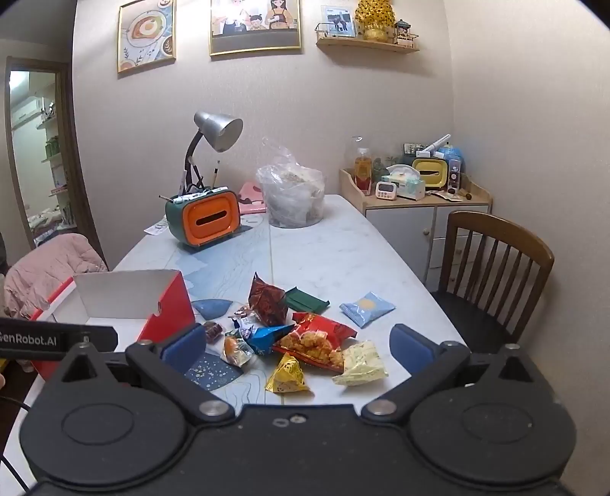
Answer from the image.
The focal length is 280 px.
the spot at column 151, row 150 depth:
42.1 inches.
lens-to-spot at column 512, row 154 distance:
31.7 inches.
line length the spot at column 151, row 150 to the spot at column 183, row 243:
22.9 inches.
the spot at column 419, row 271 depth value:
42.6 inches.
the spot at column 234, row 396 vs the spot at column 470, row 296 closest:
The spot at column 234, row 396.
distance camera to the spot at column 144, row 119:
39.4 inches.
